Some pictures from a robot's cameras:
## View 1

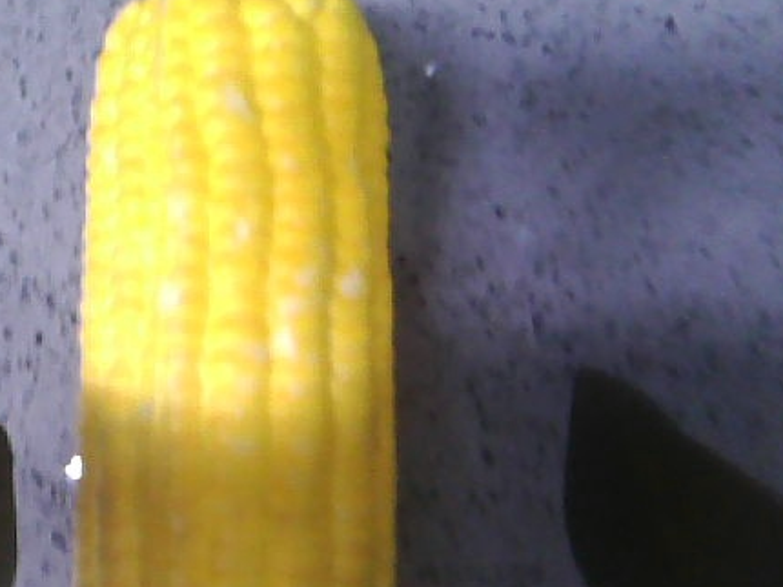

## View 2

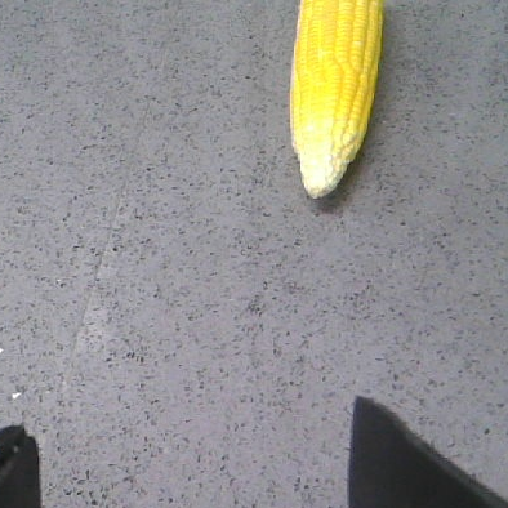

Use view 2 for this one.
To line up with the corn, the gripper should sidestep right.
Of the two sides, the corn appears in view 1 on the left.
